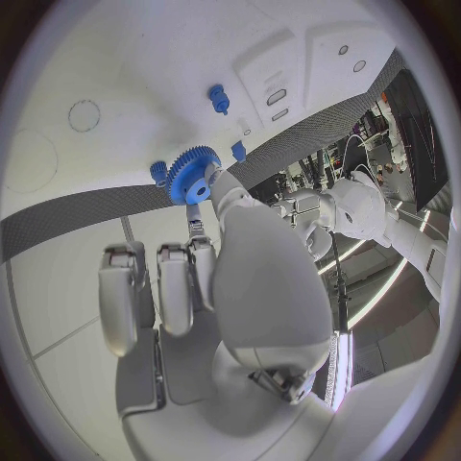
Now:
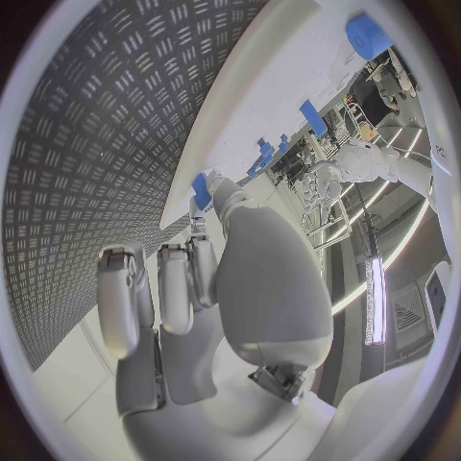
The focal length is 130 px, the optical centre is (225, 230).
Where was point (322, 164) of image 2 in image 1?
[309, 194]
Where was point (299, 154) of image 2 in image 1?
[276, 195]
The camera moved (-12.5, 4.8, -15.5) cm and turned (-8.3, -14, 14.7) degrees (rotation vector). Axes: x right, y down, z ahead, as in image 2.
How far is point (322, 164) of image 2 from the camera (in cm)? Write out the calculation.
In image 1: (309, 194)
Lens distortion: too large to triangulate
Depth by eye ≈ 28.9 cm
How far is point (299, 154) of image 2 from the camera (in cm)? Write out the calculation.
In image 1: (276, 195)
Lens distortion: too large to triangulate
Depth by eye ≈ 158.7 cm
